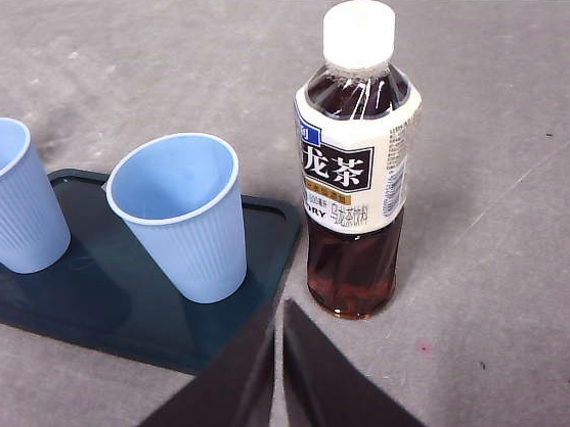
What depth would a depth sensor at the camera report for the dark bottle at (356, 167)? 218 mm
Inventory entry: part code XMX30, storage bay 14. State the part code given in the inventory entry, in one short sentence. The part code is XMX30.
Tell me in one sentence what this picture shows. Two light blue cups stand on a dark tray beside a bottle of dark tea with a white cap, on a grey surface, with dark gripper fingers at the bottom edge.
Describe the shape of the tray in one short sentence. The tray is rectangular with rounded corners.
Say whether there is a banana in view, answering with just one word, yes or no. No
